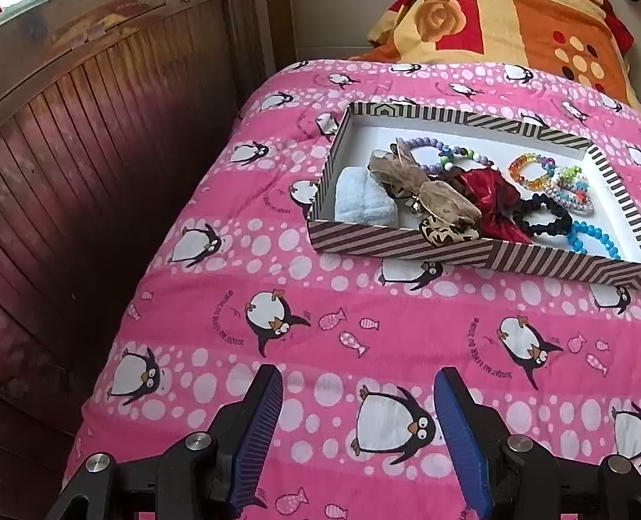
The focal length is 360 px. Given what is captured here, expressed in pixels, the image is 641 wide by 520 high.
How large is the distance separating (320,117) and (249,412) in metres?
0.415

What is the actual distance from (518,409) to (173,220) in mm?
528

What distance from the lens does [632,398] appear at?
177 millimetres

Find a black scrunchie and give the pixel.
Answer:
(542,214)

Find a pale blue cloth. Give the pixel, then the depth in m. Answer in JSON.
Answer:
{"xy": [364, 199], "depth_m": 0.272}

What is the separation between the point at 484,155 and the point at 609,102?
354 mm

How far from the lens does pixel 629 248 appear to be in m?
0.261

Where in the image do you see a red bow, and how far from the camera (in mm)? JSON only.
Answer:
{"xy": [488, 190], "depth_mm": 301}

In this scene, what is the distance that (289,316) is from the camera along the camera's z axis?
0.853 ft

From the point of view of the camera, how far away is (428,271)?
0.903 feet

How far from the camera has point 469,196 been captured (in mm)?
307

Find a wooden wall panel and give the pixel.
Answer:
[44, 190]

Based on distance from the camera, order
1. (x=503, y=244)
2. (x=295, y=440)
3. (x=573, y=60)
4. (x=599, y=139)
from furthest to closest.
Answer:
1. (x=573, y=60)
2. (x=599, y=139)
3. (x=503, y=244)
4. (x=295, y=440)

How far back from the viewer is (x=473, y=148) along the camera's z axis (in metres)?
0.388

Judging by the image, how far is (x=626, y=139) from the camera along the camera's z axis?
0.389 m

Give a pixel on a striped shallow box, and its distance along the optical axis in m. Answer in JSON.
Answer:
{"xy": [406, 248], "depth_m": 0.270}

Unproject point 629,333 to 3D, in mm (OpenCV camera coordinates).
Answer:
(261, 57, 212)

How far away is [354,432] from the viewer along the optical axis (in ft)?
0.654

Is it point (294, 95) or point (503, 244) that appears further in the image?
point (294, 95)

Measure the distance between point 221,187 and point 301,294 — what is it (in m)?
0.164

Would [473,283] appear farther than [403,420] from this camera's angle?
Yes

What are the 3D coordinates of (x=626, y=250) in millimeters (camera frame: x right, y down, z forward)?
(312, -18, 266)

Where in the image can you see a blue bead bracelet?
(593,239)
